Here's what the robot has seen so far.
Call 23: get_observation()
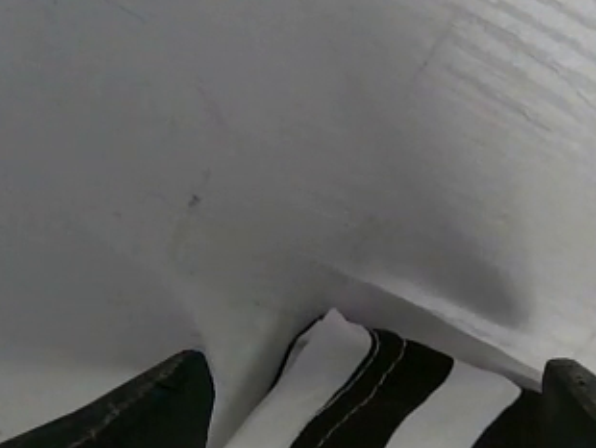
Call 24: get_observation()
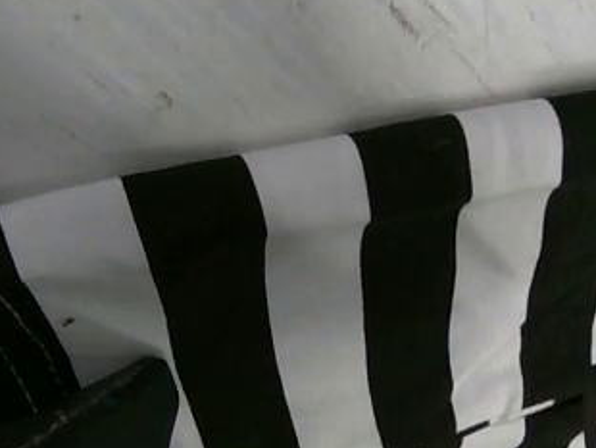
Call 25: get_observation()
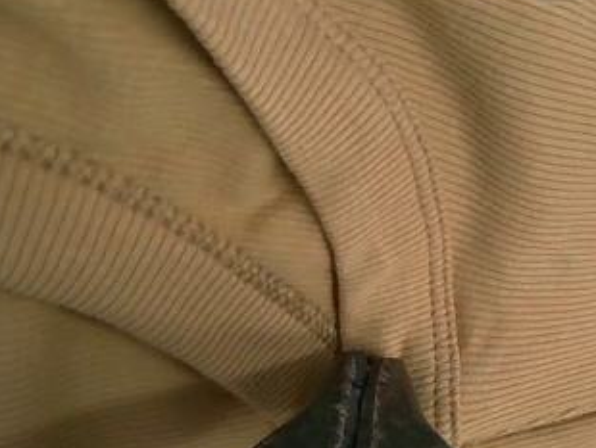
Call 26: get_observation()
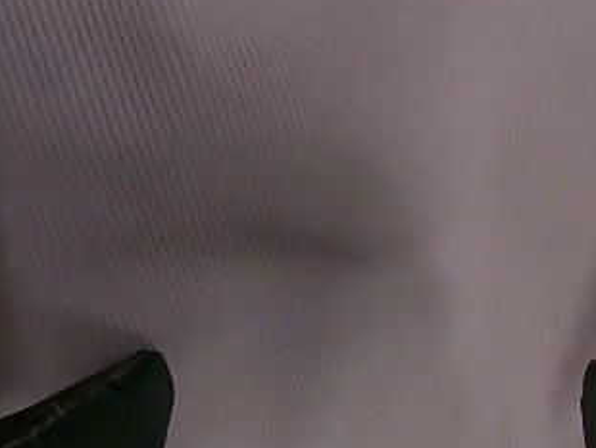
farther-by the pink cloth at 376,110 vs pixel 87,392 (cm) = 4.3
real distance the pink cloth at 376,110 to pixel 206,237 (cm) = 4.5
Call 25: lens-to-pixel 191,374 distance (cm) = 14.4
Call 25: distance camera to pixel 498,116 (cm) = 14.1
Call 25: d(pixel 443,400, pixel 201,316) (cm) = 5.2
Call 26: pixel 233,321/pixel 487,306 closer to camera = pixel 233,321
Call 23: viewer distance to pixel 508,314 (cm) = 15.1
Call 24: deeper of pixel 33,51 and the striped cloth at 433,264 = striped cloth at 433,264
